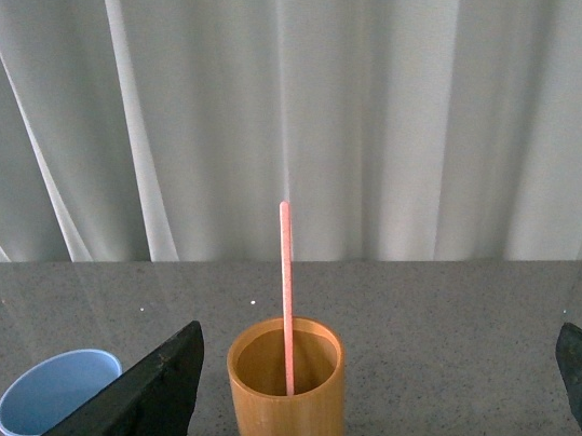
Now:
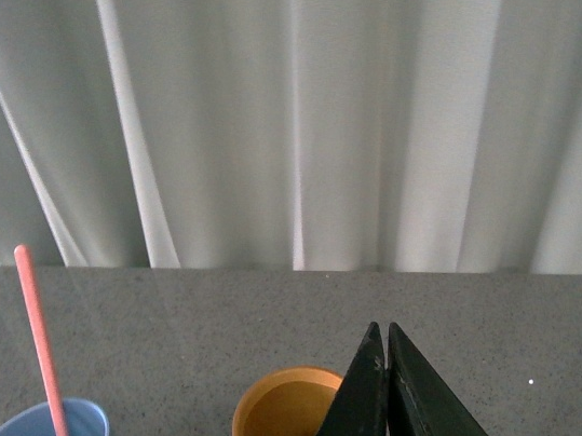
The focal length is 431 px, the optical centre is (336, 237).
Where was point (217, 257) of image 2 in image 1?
[213, 250]
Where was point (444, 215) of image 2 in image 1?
[420, 206]
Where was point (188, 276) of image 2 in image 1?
[186, 268]
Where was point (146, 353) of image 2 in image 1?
[148, 332]
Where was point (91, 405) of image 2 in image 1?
[105, 354]
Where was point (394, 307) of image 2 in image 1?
[376, 290]
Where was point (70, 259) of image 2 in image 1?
[77, 255]
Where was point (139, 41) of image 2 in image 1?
[145, 51]
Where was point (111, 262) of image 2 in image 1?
[115, 257]
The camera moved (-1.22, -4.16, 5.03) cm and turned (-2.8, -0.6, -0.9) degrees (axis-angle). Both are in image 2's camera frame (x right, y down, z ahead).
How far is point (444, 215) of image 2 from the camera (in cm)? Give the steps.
Same point in image 1: (420, 206)
Lens distortion: small
With the camera's turn undone = (420, 206) rotated by (2.8, 0.6, 0.9) degrees = (426, 186)
Shift in y = 186 - 215 = -29 px
Pixels from centre = 186 - 237 = -51 px
Depth = (focal length · move down - pixels from centre · move ahead) / shift = (431 · (-4.16) - (-51) · 5.03) / (-29) = (-1792.96 - (-256.53)) / (-29) = -1536.43 / (-29) = 53.0 cm
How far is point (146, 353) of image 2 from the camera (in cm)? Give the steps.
Same point in image 1: (148, 332)
Lens distortion: small
With the camera's turn undone = (148, 332) rotated by (2.8, 0.6, 0.9) degrees = (154, 307)
Shift in y = 307 - 353 = -46 px
Pixels from centre = 307 - 237 = 70 px
Depth = (focal length · move down - pixels from centre · move ahead) / shift = (431 · (-4.16) - 70 · 5.03) / (-46) = (-1792.96 - 352.1) / (-46) = -2145.06 / (-46) = 46.6 cm
